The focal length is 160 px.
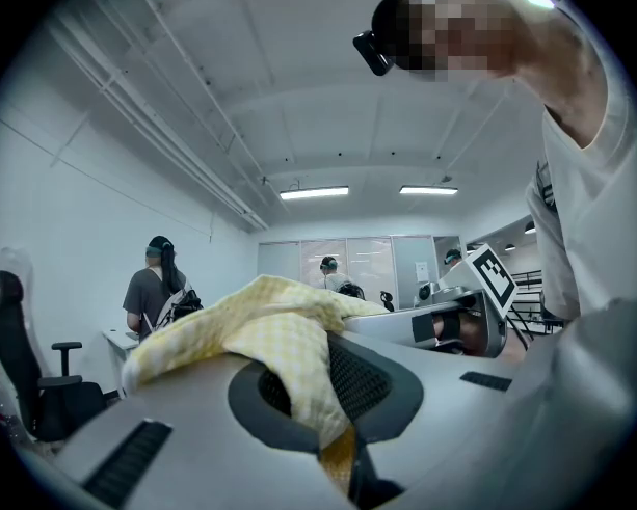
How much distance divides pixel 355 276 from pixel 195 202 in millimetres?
3313

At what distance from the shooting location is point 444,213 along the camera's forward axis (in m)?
3.385

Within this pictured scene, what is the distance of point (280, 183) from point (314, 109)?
5.740ft

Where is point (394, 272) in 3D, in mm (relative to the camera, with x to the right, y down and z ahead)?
(1661, 387, 3252)

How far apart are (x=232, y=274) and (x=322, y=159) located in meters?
2.875

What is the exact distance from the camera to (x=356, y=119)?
1.961 m

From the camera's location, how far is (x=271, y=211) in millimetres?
3781

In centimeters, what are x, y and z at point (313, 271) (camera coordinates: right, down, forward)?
(-11.3, 36.5, 341.7)

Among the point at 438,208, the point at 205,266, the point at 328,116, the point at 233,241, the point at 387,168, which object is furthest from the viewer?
the point at 438,208

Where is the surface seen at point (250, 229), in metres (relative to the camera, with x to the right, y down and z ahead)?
(-1.709, -0.661, 3.765)

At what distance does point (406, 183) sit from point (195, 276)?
457.9 cm

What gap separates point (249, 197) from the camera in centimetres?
335.8

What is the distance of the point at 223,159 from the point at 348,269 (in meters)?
3.352

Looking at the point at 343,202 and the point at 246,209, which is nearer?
the point at 246,209

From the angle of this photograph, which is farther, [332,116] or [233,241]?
[233,241]

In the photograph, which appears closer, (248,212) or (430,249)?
(248,212)

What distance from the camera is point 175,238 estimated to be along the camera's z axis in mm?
1682

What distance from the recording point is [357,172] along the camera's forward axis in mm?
3035

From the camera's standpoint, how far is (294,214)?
3.718m

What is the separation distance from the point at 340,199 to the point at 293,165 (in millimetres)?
1417

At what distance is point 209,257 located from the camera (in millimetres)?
2319

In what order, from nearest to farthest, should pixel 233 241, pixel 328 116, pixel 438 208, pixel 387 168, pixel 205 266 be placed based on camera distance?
1. pixel 328 116
2. pixel 205 266
3. pixel 387 168
4. pixel 233 241
5. pixel 438 208

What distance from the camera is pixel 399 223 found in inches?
136.32
